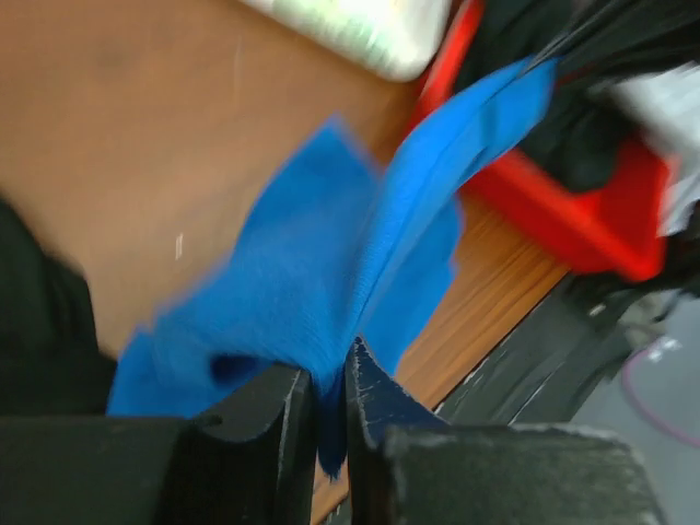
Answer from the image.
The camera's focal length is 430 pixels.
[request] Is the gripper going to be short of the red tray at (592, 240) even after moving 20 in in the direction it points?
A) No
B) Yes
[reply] A) No
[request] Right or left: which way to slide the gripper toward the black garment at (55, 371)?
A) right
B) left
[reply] B) left
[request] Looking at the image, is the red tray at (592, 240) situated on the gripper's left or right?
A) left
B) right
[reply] B) right
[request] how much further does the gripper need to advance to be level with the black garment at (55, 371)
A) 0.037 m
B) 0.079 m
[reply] A) 0.037 m
